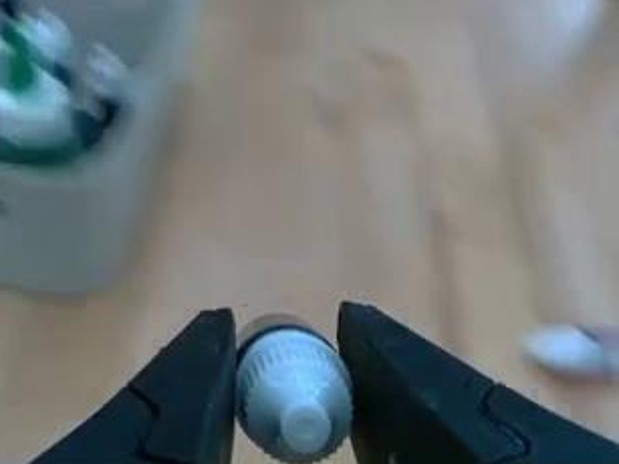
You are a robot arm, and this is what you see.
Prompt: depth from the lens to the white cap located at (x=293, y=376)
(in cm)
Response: Close to 8 centimeters.

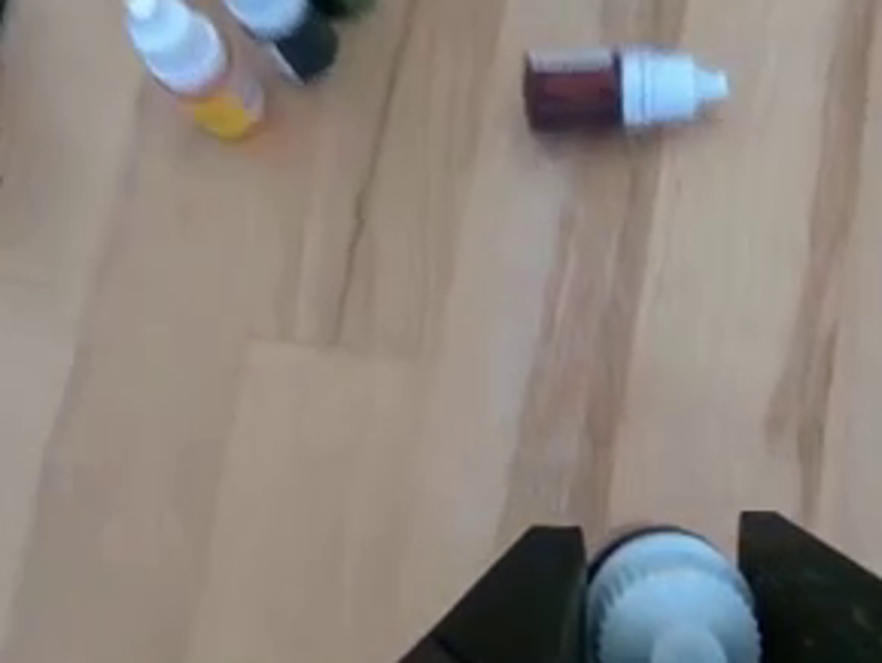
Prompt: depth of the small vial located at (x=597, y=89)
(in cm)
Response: Close to 23 centimeters.

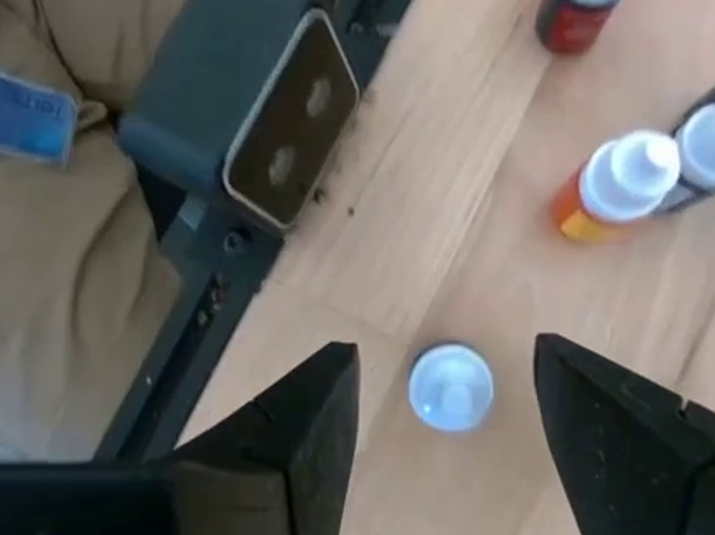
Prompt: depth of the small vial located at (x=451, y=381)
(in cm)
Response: Close to 13 centimeters.

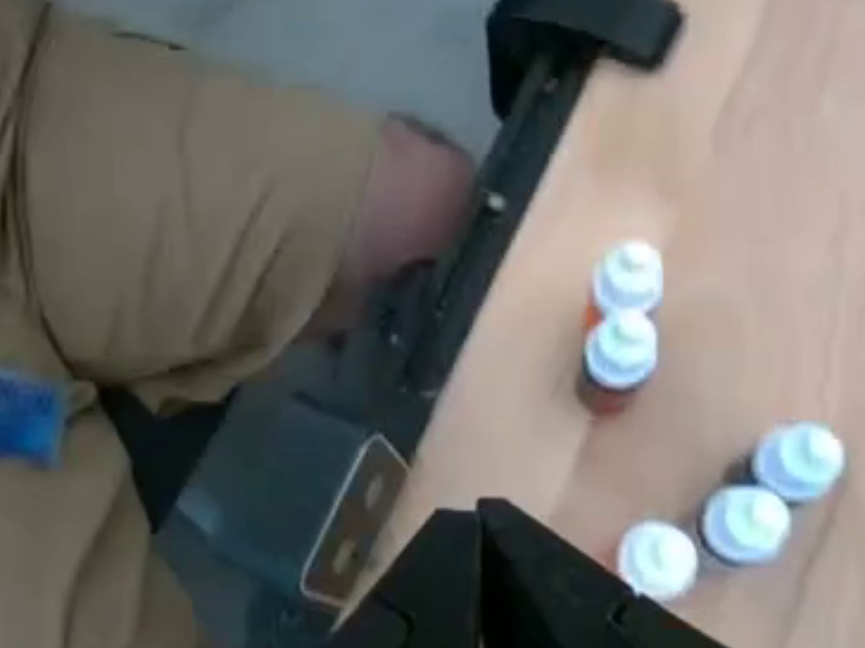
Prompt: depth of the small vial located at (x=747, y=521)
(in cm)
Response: Close to 17 centimeters.

